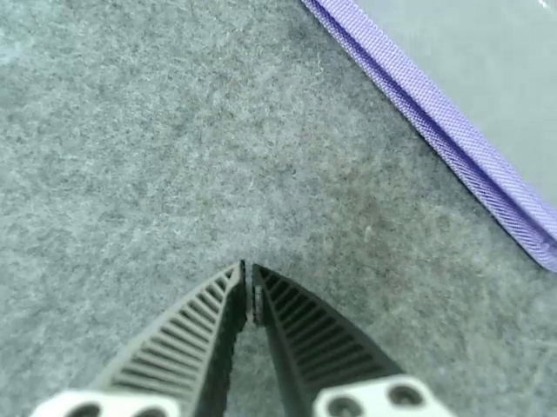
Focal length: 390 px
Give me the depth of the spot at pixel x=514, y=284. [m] 0.177 m
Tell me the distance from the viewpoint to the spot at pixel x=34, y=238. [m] 0.136 m
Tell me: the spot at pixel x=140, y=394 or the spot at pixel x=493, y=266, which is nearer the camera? the spot at pixel x=140, y=394
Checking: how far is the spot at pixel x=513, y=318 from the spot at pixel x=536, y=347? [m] 0.017 m
